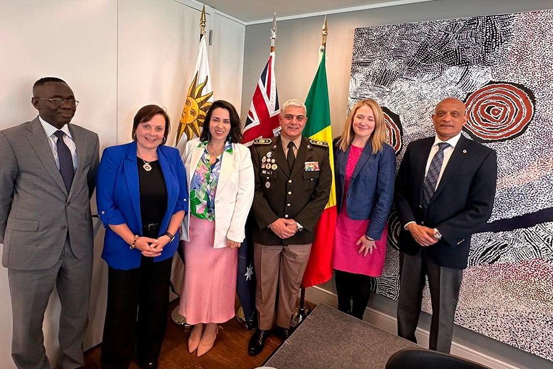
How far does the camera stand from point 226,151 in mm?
2226

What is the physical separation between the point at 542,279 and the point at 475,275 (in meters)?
0.34

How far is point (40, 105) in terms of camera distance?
5.21 feet

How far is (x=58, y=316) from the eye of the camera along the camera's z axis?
2008 millimetres

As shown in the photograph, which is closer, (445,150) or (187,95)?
(445,150)

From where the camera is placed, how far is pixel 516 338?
7.45 ft

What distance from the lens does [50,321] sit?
6.47 feet

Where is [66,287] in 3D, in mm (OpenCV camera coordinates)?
(-1199, 590, 1817)

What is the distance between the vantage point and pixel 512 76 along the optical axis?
7.15 feet

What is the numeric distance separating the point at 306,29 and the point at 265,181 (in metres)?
1.48

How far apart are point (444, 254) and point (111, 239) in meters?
2.01

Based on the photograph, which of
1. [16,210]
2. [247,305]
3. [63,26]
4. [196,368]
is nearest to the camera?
[16,210]

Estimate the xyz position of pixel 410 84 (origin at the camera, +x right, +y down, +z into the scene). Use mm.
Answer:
(962, -724, 2510)

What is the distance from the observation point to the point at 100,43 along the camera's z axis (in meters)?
2.06

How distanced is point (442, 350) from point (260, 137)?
1.95 m

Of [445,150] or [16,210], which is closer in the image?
[16,210]

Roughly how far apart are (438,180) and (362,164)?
0.49 meters

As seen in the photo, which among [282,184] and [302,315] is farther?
[302,315]

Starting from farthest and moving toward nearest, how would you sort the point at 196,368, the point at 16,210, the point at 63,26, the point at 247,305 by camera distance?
the point at 247,305
the point at 196,368
the point at 63,26
the point at 16,210

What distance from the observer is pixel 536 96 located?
2.13 meters

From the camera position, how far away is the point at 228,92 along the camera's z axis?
3.24 metres

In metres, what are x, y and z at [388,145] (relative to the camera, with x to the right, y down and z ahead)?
(0.78, -0.27, 2.43)

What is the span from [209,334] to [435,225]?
1.73m
